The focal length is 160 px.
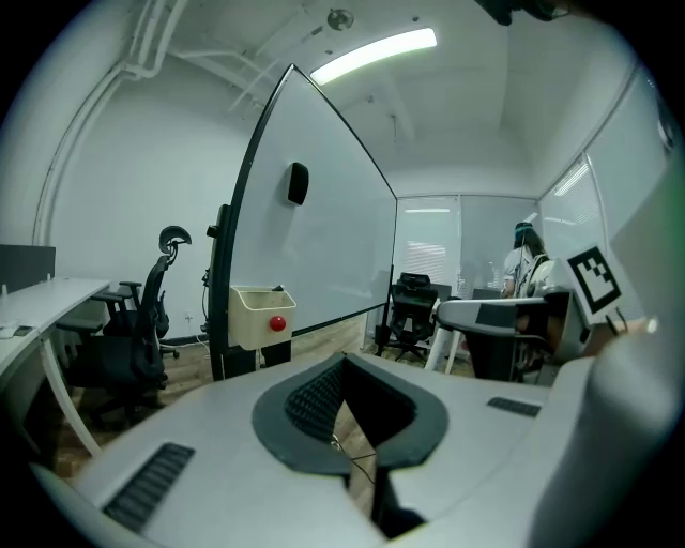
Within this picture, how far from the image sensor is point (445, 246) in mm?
2102

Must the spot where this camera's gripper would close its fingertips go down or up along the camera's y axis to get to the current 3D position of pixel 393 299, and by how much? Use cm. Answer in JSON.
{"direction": "down", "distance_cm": 24.4}

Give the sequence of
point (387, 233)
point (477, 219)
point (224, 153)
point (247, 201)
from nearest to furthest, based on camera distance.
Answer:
1. point (247, 201)
2. point (387, 233)
3. point (224, 153)
4. point (477, 219)

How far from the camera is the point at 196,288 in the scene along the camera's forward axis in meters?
1.510

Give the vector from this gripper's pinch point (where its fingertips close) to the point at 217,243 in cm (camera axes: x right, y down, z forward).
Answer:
(-25.3, -11.3, 16.2)

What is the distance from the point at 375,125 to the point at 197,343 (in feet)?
13.799

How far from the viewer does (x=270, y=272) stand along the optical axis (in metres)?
0.393

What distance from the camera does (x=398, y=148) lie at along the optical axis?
2507 mm

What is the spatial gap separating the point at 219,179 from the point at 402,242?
8.770 ft

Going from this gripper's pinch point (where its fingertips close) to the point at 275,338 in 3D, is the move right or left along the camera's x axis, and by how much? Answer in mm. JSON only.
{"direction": "left", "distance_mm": 143}

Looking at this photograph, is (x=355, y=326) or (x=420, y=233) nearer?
(x=420, y=233)

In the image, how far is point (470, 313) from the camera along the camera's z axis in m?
0.125

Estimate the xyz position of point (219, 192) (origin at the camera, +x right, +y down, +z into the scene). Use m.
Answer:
(-1.470, -0.987, 1.557)

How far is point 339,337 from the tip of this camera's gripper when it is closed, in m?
2.472

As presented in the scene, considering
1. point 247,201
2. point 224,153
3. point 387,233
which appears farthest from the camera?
point 224,153

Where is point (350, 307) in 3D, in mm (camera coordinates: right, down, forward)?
(42, 165, 772)

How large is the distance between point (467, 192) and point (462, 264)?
112.8 cm

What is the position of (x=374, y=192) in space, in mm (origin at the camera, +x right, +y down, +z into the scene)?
(187, -477, 874)

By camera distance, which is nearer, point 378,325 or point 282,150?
point 282,150

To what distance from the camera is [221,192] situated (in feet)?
5.133

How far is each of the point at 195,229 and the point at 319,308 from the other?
6.146 feet

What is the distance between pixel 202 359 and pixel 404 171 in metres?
3.914

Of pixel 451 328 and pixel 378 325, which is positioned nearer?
pixel 451 328

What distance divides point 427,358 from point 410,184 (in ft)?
8.857

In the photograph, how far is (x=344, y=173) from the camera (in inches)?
23.98

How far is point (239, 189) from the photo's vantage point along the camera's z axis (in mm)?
295

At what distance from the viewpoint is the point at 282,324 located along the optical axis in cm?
29.3
